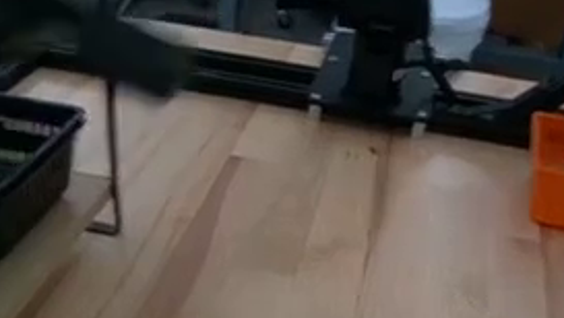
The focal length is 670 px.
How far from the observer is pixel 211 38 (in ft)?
2.783

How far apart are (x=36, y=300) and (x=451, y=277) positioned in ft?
0.959

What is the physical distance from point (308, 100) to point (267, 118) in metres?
0.049

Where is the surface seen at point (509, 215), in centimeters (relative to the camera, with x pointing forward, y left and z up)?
(57.0, -19.6, -4.9)

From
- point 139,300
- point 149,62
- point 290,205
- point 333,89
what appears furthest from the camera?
point 333,89

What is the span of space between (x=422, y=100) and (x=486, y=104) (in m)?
0.076

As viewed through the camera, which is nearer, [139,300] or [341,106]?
[139,300]

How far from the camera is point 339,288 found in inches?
18.47

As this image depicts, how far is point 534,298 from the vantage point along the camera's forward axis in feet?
1.564

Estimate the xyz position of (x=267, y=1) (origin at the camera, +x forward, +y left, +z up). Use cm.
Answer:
(366.3, 7.2, 82.2)

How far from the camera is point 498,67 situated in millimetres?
2265

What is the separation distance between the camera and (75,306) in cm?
43.0

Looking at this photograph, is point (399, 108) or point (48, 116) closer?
point (48, 116)

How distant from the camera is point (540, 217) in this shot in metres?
0.561

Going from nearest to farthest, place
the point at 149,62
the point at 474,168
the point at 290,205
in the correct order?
the point at 149,62
the point at 290,205
the point at 474,168

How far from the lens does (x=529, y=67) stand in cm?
225.4

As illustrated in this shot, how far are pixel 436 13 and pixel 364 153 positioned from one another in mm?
1315

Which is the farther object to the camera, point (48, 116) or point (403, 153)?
point (403, 153)

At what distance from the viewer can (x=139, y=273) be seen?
0.465 metres

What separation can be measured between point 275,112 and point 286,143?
0.216 ft

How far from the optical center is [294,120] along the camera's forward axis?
69.2 cm

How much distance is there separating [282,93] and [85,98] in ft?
0.651

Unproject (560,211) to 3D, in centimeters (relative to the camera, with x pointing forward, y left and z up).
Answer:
(55.2, -23.4, -4.4)
